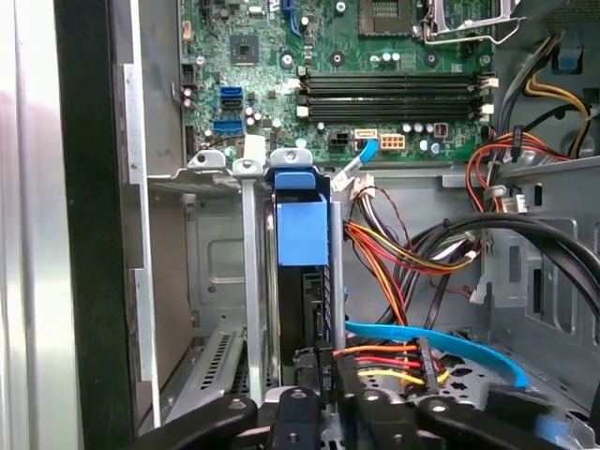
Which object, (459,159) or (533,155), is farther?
(459,159)

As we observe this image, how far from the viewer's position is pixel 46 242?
0.31 metres

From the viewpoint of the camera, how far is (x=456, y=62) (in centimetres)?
29.9

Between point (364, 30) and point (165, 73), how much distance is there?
15.8cm

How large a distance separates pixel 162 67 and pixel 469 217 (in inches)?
9.22

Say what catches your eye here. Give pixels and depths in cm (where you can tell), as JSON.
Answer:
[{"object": "flat blue cable", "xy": [441, 347]}, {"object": "disk", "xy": [302, 273], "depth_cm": 16.4}]

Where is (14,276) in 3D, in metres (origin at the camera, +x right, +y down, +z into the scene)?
(-0.240, 0.039, 0.308)

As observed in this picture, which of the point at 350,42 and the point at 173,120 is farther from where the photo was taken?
the point at 350,42

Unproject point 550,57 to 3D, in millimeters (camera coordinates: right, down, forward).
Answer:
(195, -134, 285)

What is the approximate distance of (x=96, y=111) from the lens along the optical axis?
135 millimetres

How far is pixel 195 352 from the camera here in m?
0.29

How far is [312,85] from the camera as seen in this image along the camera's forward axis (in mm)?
289

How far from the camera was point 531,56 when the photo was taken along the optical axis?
30.9 cm

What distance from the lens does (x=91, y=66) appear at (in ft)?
0.44

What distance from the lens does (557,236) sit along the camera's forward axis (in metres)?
0.21

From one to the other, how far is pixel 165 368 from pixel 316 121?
20.7 centimetres

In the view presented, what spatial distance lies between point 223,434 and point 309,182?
3.78 inches

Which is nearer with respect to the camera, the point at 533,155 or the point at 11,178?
the point at 533,155
